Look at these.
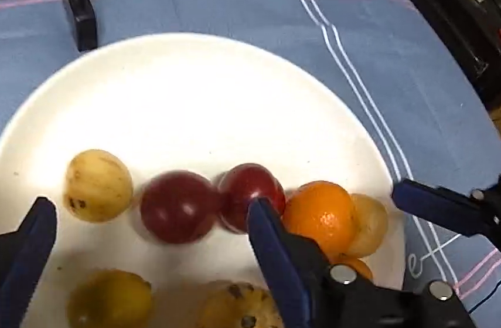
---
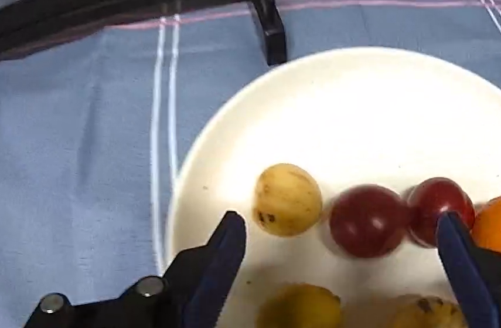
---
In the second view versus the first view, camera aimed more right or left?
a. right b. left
b.

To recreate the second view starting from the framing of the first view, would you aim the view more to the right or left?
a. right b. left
b.

